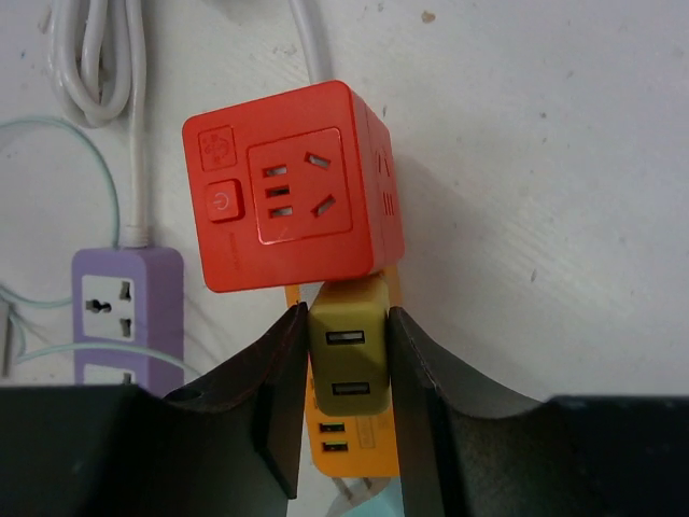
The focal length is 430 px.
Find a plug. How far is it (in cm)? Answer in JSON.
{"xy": [348, 312], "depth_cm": 12.8}
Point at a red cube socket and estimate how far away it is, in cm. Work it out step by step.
Location: (293, 183)
Opposite edges: (280, 95), (307, 283)
Size in the image = sqrt((307 - 280)^2 + (283 - 95)^2) = 190 px
True size: about 5.7 cm
Distance from the camera = focal length * true size / size in the image = 430 * 5.7 / 190 = 12.9 cm
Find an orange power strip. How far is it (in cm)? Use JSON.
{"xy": [369, 457], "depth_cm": 17.5}
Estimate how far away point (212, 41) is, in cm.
22.8
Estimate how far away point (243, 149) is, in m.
0.130
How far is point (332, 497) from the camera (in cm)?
23.4
